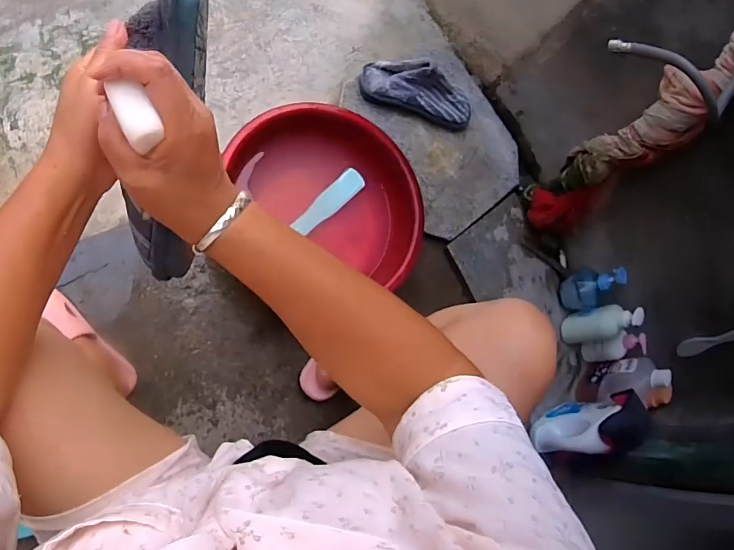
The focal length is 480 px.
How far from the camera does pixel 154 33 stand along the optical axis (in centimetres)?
29.9

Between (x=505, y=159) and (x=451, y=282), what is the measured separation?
348 mm

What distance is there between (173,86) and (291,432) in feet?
2.324

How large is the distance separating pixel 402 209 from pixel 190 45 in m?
0.594

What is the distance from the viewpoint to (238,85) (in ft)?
3.066

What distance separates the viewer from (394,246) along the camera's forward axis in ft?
2.925

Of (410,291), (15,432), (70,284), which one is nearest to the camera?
(15,432)

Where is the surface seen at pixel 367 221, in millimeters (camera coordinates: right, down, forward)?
(1, -103, 939)

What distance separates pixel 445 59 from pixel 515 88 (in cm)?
19.2

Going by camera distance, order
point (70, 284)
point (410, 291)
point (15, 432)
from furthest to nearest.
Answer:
point (410, 291)
point (70, 284)
point (15, 432)

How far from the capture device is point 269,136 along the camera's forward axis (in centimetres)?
78.3

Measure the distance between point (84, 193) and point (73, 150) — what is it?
3.3cm

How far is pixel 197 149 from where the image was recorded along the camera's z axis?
0.851 feet

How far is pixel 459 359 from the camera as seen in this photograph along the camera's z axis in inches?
13.82

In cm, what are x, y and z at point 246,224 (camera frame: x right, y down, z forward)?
(-8.0, -3.4, 31.0)

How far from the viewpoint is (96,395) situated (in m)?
0.376

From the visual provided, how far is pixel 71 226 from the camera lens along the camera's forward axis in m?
0.285

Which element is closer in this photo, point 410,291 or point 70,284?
point 70,284

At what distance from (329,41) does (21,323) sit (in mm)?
985

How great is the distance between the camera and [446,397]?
1.048 ft

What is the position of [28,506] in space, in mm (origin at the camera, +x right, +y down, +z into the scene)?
(-271, 222, 309)
